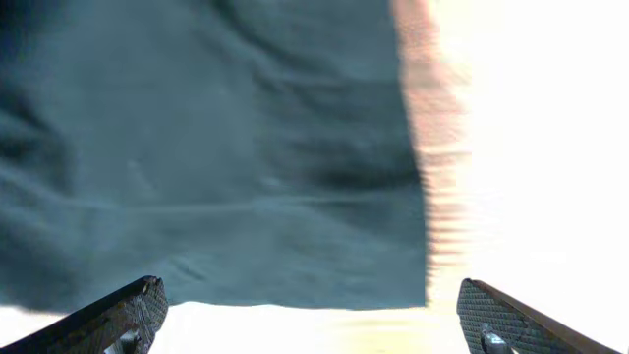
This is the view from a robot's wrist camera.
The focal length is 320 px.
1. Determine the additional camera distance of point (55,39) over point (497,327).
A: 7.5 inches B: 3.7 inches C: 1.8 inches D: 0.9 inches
B: 3.7 inches
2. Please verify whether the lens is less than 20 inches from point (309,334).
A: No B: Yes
B: Yes
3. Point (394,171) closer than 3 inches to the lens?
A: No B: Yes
A: No
